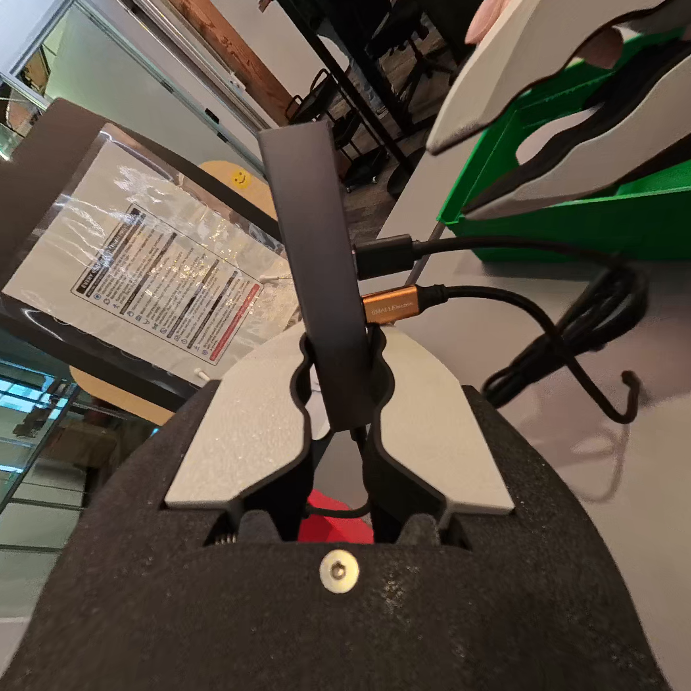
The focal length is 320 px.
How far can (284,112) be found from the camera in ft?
8.474

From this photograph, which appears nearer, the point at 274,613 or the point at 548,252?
the point at 274,613

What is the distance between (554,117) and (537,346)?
44.0 cm

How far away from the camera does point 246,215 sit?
1.395ft

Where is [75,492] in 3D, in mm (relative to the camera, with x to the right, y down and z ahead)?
(-3478, 1896, 4090)

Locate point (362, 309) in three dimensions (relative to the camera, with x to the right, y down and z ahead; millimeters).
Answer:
(6, -13, 113)

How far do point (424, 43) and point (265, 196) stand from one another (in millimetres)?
3831

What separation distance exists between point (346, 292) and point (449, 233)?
0.498m

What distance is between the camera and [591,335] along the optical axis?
0.558ft

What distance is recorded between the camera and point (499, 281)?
1.398 feet

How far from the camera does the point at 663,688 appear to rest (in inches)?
1.66

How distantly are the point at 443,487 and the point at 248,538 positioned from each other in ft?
0.127

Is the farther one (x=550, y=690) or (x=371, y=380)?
(x=371, y=380)

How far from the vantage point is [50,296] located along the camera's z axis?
0.358 metres

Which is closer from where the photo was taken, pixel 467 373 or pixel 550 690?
pixel 550 690

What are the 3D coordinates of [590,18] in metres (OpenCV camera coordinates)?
(0.074, -0.099, 0.097)

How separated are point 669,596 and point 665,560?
0.021m

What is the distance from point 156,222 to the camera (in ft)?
1.277

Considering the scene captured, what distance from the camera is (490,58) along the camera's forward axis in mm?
106

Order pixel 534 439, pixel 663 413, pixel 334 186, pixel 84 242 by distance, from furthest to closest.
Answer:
pixel 84 242 > pixel 534 439 > pixel 663 413 > pixel 334 186

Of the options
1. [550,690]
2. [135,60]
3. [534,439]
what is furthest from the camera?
[135,60]

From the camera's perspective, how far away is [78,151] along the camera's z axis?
15.05 inches

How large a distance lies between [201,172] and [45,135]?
200 millimetres
